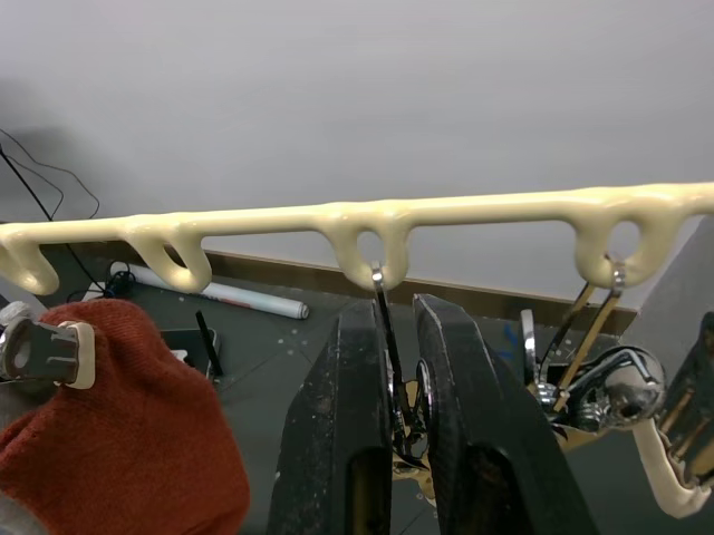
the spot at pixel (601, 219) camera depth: 9.9 centimetres.
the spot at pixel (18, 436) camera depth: 14.2 centimetres.
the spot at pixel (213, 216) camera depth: 12.3 centimetres.
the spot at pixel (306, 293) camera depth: 119.9 centimetres.
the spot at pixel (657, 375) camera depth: 17.2 centimetres.
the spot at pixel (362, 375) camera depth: 6.8 centimetres.
